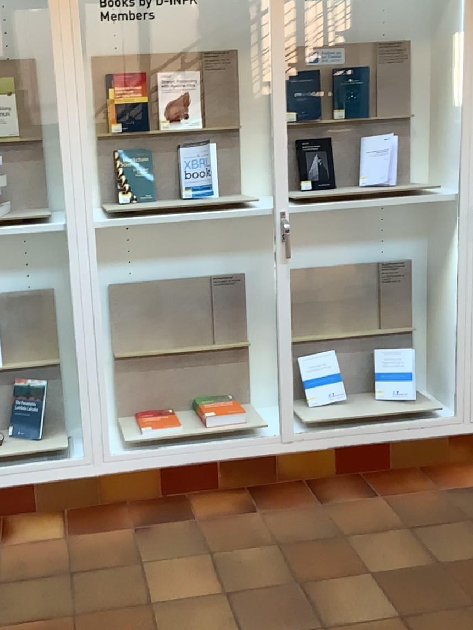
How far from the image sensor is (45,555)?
3.16 m

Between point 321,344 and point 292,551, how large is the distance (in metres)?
1.09

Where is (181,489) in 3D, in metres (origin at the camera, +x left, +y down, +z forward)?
(0.23, 0.71, 3.62)

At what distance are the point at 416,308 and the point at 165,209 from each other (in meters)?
1.29

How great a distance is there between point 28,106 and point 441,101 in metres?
1.72

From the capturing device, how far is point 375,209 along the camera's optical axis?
382 centimetres

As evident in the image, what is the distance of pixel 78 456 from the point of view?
11.7 feet

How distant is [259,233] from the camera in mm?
3862

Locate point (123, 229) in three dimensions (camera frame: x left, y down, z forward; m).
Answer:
(0.48, -0.36, 3.69)

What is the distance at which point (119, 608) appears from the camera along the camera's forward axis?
2840mm

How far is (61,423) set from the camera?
3.68 m

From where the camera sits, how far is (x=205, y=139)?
3.65 meters

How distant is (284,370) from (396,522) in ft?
2.75

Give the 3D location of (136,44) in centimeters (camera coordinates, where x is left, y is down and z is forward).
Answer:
(41, -111, 352)

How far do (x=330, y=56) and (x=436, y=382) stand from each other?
152 cm

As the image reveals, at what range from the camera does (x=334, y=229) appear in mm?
3908

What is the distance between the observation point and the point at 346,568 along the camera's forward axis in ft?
10.0
